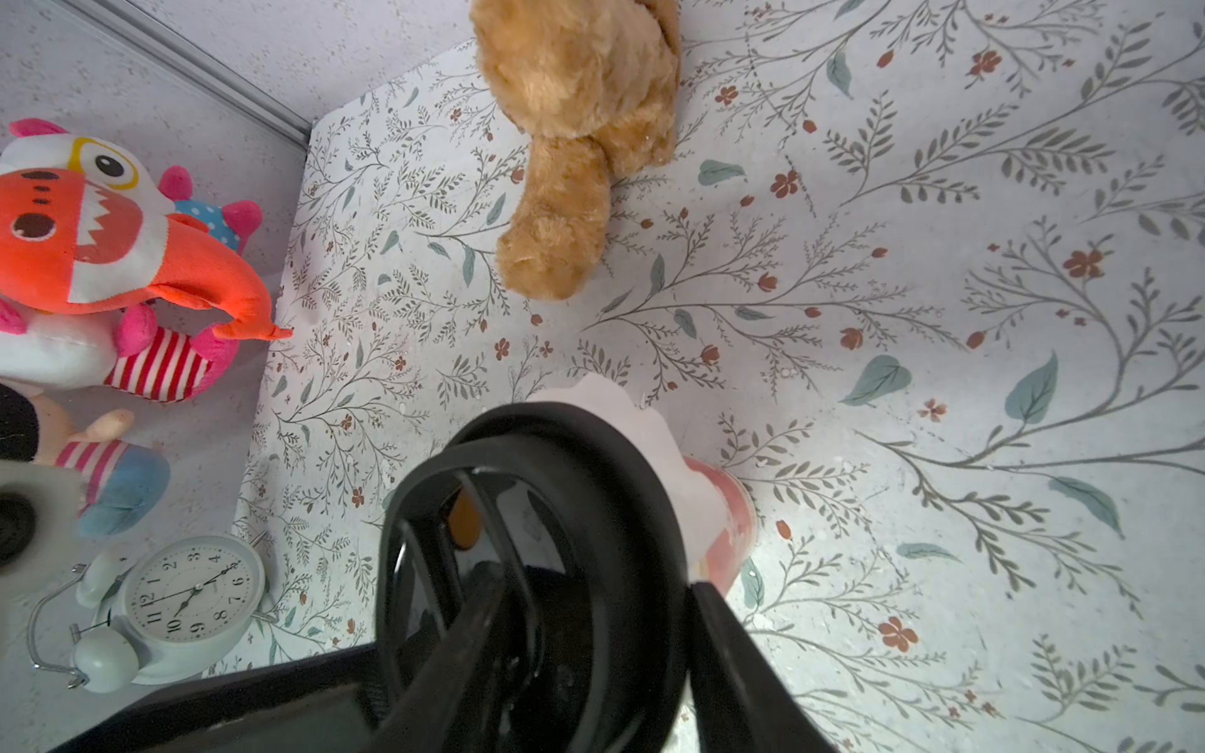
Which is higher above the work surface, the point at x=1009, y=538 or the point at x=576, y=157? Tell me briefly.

The point at x=576, y=157 is higher.

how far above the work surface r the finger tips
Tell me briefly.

The drop is 17.5 centimeters.

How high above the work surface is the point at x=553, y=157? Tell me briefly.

Its height is 6.9 centimeters.

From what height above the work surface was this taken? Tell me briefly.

The camera is at 26.7 centimeters.

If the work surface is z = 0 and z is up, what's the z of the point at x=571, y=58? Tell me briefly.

It's 15.0 centimeters up.

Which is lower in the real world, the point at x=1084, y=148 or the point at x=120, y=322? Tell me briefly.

The point at x=1084, y=148 is lower.

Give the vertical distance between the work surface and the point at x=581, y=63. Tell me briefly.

Its height is 14.6 centimeters.

